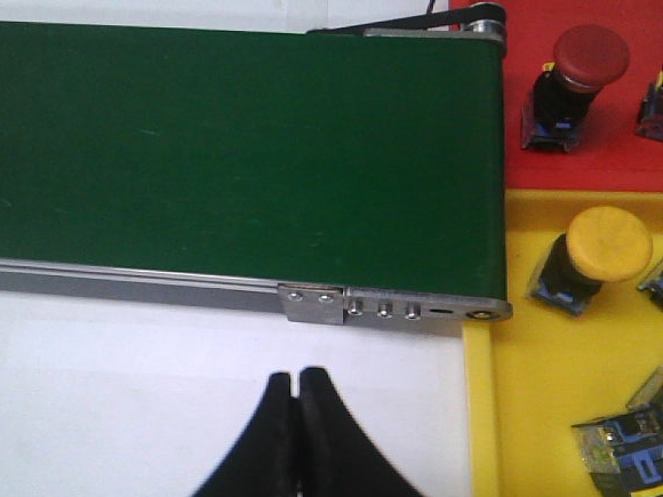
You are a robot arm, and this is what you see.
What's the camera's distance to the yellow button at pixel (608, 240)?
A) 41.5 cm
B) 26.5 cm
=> B
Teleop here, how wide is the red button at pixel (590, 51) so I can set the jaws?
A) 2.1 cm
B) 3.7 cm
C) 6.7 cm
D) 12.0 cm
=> B
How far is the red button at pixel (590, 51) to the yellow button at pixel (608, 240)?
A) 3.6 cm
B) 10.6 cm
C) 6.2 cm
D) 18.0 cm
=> B
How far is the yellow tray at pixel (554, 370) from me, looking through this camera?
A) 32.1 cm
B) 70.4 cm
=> A
